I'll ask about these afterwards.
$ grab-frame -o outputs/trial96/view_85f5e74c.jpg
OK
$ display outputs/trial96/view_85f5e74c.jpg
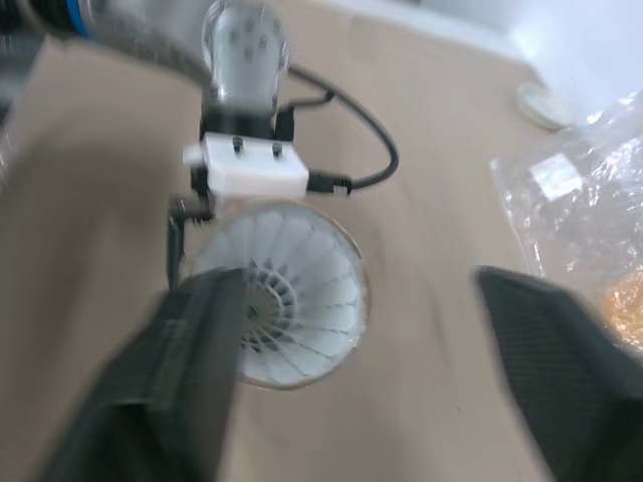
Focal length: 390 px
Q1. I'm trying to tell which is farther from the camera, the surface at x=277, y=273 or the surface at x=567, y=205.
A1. The surface at x=567, y=205

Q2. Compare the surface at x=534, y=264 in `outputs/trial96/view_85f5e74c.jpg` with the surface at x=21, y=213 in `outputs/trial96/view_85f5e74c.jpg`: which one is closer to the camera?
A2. The surface at x=21, y=213 in `outputs/trial96/view_85f5e74c.jpg`

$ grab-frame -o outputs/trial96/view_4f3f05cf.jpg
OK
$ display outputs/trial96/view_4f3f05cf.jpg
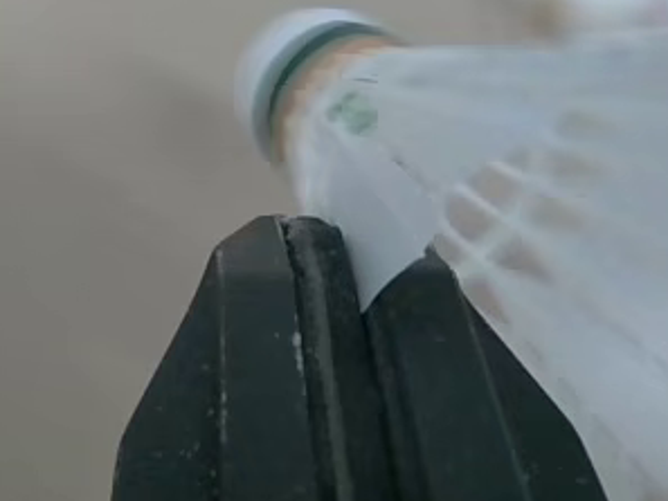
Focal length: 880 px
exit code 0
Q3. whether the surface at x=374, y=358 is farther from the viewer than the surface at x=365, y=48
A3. No

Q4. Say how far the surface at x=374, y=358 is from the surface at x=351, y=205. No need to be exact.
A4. Approximately 1 in

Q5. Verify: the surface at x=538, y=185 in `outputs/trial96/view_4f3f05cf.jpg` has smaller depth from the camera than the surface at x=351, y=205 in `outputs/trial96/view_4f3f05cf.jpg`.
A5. No

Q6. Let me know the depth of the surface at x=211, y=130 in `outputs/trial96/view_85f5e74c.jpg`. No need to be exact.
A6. Approximately 10 in

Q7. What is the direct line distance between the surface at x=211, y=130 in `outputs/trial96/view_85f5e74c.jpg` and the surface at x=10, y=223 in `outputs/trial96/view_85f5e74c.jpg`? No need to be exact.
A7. Approximately 6 in

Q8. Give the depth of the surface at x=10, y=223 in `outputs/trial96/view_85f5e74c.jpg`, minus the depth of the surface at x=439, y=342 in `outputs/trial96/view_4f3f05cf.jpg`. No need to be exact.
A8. 8 in

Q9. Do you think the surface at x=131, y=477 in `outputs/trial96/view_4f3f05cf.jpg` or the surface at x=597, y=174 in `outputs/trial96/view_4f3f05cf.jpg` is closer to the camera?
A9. The surface at x=131, y=477 in `outputs/trial96/view_4f3f05cf.jpg`

